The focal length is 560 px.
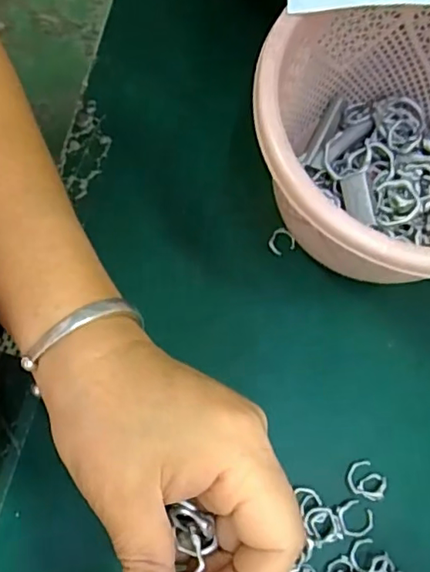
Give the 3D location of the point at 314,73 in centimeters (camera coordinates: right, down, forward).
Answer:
(4.8, -10.4, 31.1)

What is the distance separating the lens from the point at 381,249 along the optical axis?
0.229 metres

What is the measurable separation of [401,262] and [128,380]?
0.118m

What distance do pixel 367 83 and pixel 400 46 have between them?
0.024m

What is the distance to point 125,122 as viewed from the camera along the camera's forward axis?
34.4 centimetres

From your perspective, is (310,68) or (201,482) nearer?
(201,482)

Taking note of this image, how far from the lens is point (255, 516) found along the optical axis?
172 millimetres

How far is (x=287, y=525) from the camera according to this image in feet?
0.570

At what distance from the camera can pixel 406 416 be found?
302 mm

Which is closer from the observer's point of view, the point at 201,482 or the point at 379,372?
the point at 201,482

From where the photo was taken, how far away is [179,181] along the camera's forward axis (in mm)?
333

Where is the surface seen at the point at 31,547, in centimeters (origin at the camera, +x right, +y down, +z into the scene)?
(-9.0, 13.0, 25.5)

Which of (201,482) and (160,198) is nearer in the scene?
(201,482)

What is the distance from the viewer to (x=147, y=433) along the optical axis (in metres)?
0.178

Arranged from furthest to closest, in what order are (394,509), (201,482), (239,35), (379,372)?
(239,35), (379,372), (394,509), (201,482)

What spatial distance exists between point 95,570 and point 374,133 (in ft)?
0.895

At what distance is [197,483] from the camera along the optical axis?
6.92 inches

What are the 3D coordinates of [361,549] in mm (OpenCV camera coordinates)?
(72, 131, 271)

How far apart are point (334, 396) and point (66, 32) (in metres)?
1.206

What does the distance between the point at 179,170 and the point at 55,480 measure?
18.6 cm

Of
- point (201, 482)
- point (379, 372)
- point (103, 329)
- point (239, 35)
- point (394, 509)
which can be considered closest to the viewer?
point (201, 482)

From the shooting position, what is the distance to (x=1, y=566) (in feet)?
0.824

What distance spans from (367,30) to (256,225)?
107 mm
